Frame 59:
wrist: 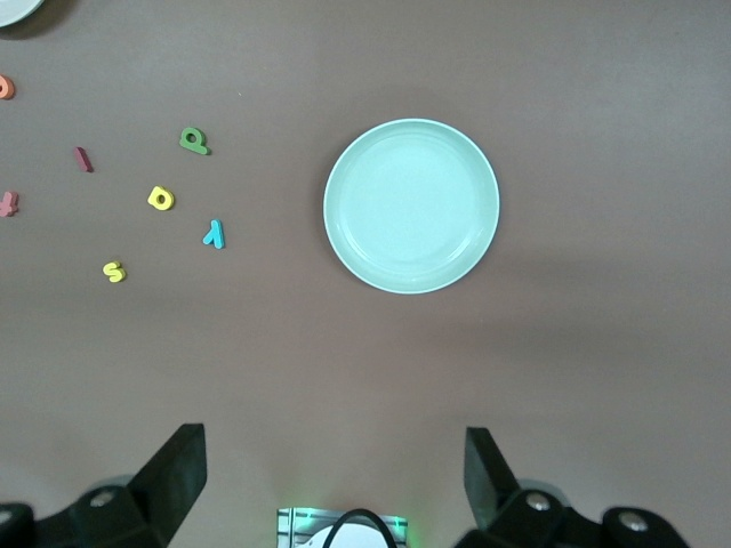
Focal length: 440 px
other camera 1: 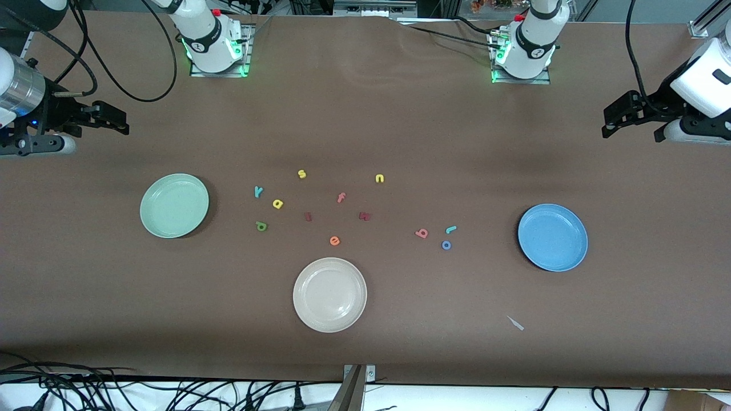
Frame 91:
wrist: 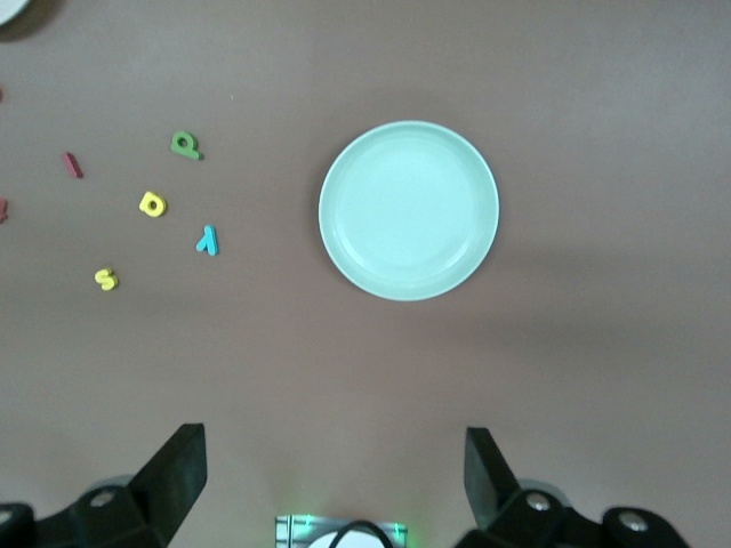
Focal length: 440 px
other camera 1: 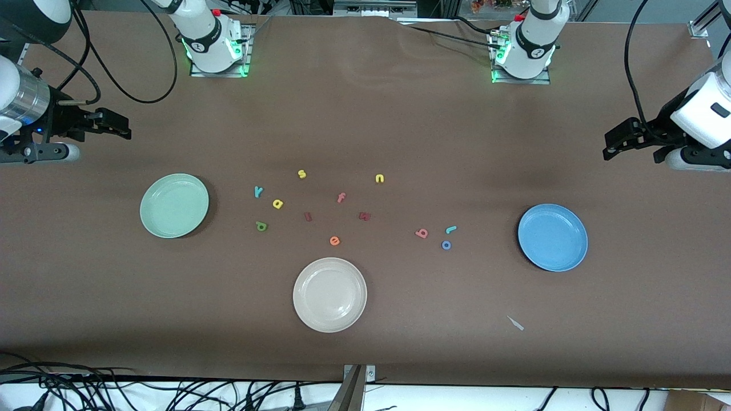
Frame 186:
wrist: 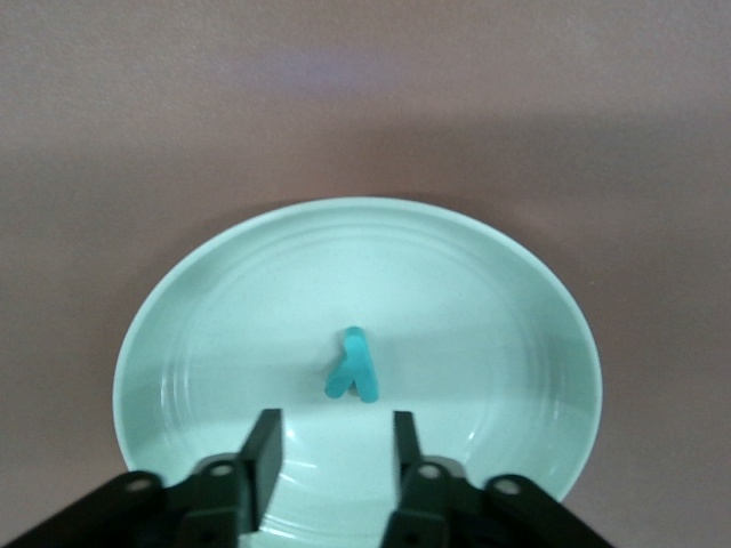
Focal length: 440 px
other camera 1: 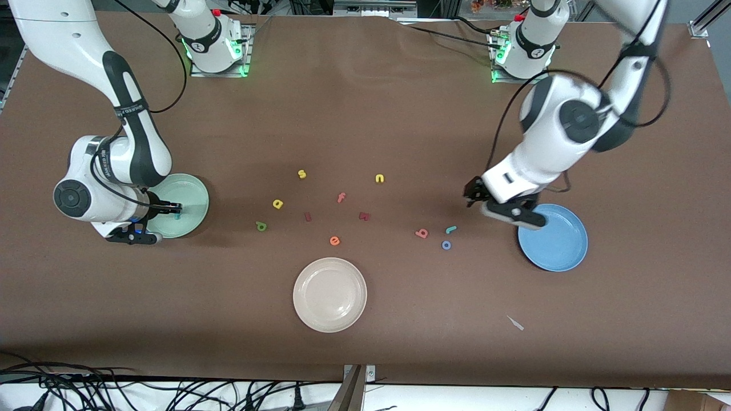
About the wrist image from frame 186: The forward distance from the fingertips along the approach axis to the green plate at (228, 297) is 2 centimeters.
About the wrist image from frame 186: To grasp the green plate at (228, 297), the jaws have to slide left.
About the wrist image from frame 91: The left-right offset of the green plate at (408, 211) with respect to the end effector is 6 centimeters right.
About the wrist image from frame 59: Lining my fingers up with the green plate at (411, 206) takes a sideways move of 7 centimeters right.
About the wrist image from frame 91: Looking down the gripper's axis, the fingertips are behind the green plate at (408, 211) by 36 centimeters.
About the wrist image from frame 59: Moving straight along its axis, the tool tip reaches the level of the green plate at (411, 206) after 37 centimeters.
